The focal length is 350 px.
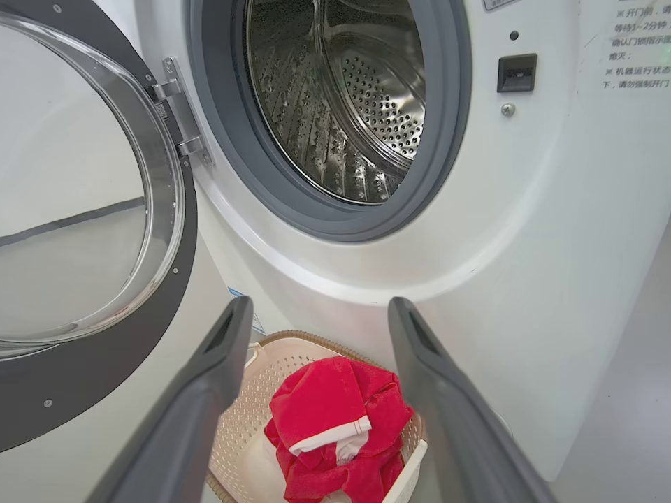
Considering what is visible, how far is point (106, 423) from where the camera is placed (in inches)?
24.79

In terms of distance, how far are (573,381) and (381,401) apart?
0.19m

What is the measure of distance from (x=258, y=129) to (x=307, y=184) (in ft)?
0.34

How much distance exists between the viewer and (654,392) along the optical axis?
51.7 centimetres

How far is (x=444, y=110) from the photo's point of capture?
0.27 meters

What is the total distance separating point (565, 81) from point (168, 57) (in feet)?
1.44

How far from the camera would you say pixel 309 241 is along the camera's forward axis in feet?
1.54

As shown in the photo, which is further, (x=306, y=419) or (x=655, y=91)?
(x=306, y=419)

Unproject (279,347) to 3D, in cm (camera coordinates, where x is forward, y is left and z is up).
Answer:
(55.1, 9.0, -15.7)

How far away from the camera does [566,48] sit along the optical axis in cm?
20.2

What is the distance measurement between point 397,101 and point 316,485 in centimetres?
61.6

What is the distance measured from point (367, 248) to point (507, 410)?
23.2 cm

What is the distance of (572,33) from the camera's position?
19.6 cm

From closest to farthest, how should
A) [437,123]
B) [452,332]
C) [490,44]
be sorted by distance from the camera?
[490,44], [437,123], [452,332]

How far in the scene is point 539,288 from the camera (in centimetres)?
28.4

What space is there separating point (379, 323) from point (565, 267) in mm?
221

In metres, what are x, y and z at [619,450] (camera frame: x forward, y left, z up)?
(0.460, -0.374, -0.262)

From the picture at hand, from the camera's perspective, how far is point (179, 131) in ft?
1.51

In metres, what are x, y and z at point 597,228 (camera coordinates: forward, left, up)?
(0.235, -0.173, 0.015)

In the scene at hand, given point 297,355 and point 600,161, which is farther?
point 297,355

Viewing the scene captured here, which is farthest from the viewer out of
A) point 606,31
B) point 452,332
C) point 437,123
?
point 452,332

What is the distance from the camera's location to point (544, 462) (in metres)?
0.40

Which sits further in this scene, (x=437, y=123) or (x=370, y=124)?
(x=370, y=124)
